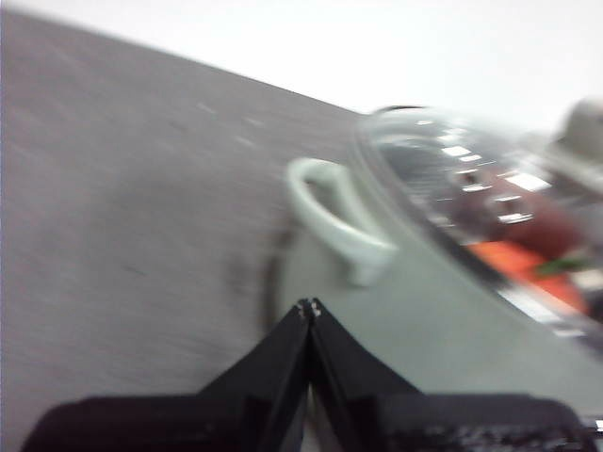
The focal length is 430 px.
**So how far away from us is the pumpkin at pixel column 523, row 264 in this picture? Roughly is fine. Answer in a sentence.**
As far as I can tell, the pumpkin at pixel column 523, row 264 is 11 in from the camera.

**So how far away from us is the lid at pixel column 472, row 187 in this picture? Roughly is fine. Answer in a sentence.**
As far as I can tell, the lid at pixel column 472, row 187 is 12 in from the camera.

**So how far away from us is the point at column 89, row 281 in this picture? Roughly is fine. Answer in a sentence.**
As far as I can tell, the point at column 89, row 281 is 10 in from the camera.

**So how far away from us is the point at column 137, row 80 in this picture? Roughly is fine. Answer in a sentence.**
As far as I can tell, the point at column 137, row 80 is 21 in from the camera.

